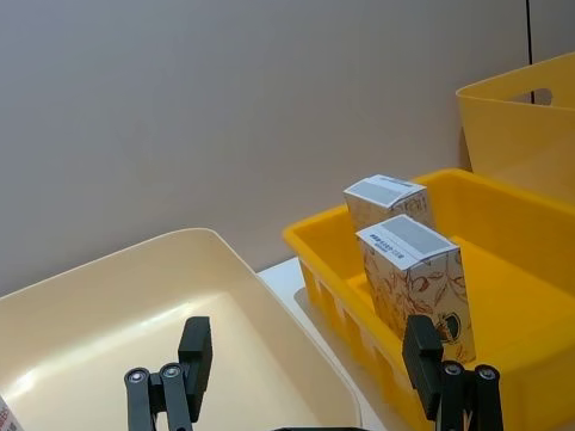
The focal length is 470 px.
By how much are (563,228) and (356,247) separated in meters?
0.172

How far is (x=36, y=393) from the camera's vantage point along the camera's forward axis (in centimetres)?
40.0

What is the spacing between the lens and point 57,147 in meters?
0.415

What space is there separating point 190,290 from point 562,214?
33.2 centimetres

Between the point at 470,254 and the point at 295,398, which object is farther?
the point at 470,254

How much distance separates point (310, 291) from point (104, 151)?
0.225m

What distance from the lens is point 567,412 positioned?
242 mm

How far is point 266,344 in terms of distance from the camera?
362mm

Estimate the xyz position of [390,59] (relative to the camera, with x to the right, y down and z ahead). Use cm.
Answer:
(11.0, -16.5, 50.6)

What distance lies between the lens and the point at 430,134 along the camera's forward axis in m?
0.550

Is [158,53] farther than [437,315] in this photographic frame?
Yes

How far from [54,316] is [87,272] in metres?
0.051

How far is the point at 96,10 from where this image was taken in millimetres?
397

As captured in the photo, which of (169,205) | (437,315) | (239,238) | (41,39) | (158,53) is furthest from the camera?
(239,238)

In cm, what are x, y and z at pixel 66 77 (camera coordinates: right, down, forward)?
(-18.7, -11.6, 40.3)

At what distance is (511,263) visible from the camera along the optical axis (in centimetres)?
38.8

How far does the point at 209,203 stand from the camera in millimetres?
478

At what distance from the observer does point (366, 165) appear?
0.531 m

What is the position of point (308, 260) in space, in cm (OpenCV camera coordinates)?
(1.6, 3.4, 35.2)

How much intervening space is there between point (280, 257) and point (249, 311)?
0.134m

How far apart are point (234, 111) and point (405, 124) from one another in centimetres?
19.8

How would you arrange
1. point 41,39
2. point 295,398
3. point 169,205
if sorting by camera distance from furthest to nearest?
point 169,205 > point 41,39 > point 295,398
